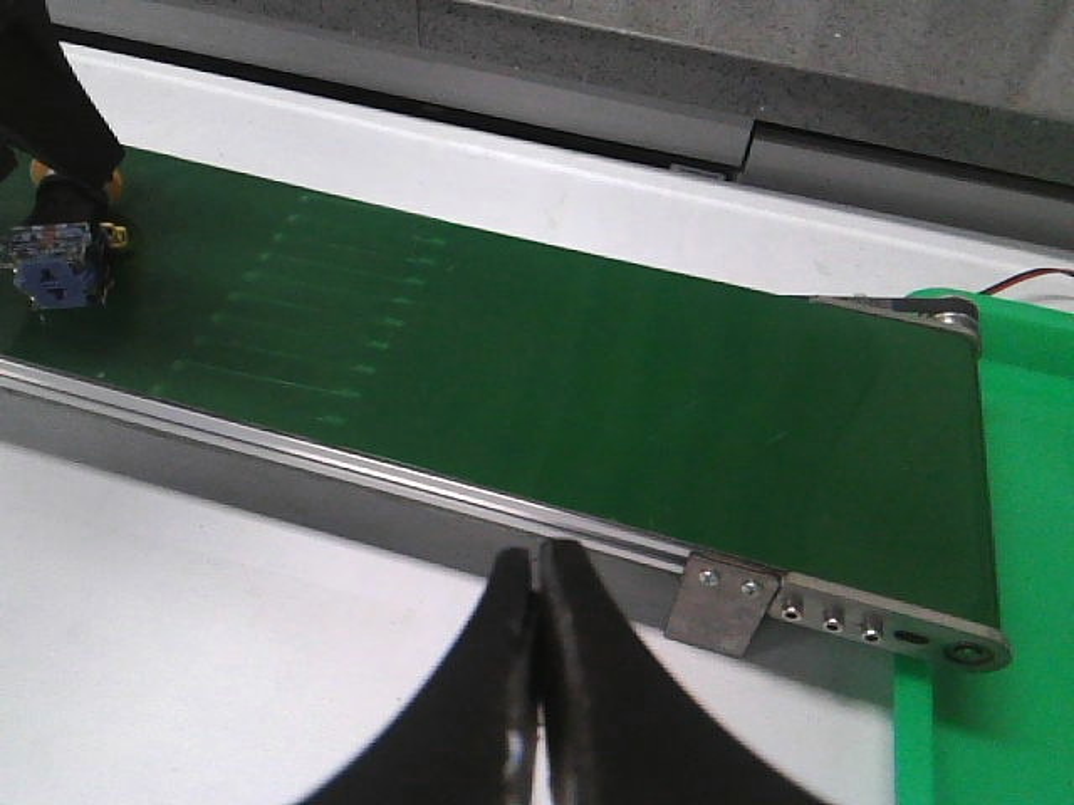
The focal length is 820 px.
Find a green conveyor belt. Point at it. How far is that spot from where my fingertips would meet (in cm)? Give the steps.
Where the fingertips would meet: at (552, 609), depth ≈ 11.7 cm
Green conveyor belt: at (796, 435), depth ≈ 33.6 cm
Ahead = object depth − fingertip depth = 33.6 − 11.7 = 21.9 cm
Right of the fingertips ≈ 10.4 cm
Down from the fingertips ≈ -1.1 cm
Distance = √(ahead² + right² + down²) = √(21.9² + 10.4² + (-1.1)²) = 24.3 cm
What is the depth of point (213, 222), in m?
0.399
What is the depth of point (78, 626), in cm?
33.7
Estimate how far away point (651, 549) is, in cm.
30.5
